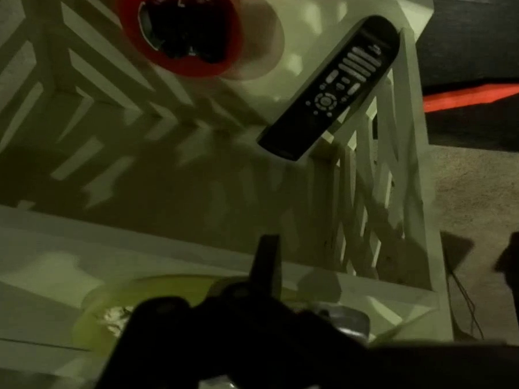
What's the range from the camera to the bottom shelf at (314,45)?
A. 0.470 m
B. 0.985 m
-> A.
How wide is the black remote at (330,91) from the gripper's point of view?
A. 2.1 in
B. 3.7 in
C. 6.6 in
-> A.
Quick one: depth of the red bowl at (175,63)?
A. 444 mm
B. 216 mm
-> A.
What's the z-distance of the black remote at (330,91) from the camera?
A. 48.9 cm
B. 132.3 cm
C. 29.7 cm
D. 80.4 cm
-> A.
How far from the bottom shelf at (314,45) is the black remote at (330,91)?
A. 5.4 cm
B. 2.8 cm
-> A.
